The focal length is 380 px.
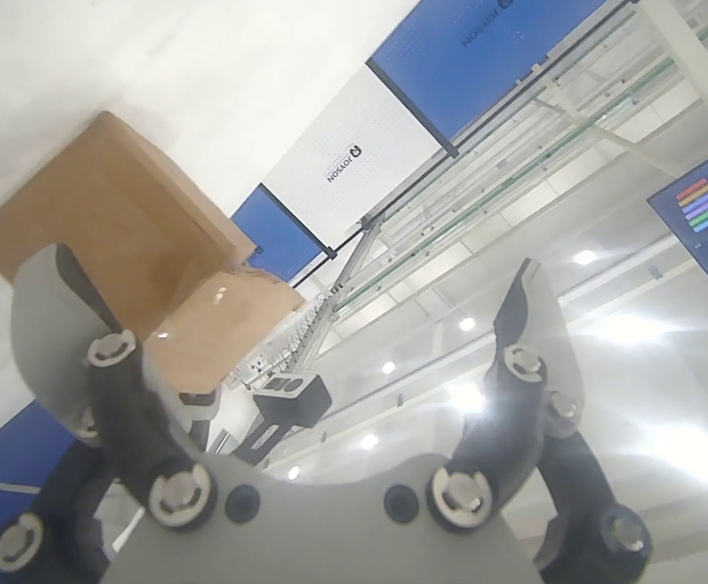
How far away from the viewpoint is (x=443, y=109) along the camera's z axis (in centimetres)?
272.1

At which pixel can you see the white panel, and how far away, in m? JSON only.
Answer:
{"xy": [351, 161], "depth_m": 3.073}

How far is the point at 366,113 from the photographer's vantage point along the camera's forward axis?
2.860m

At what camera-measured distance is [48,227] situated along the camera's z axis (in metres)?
0.140

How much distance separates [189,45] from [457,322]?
5198 millimetres

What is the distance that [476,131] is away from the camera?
293.6 cm

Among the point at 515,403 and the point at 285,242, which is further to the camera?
the point at 285,242

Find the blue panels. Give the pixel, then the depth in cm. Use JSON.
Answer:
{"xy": [494, 27], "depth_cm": 239.2}

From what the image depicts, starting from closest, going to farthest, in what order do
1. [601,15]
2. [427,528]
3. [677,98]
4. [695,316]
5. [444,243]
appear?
[427,528], [601,15], [677,98], [695,316], [444,243]

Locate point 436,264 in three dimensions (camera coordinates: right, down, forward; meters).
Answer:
(1.095, -0.364, 5.058)

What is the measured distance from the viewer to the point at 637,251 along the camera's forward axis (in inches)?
143.51

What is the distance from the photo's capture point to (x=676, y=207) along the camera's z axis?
8.460 ft

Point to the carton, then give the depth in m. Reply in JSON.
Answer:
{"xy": [118, 200], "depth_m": 0.141}

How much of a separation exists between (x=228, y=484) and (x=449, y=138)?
308.2 centimetres

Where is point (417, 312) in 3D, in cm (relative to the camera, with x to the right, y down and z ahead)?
(90.2, 28.8, 554.0)

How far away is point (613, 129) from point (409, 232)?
238.5cm

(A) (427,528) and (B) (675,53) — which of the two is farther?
(B) (675,53)

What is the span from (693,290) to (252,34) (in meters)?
4.537

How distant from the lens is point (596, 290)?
3963mm

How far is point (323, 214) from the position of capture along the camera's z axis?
334.6 centimetres
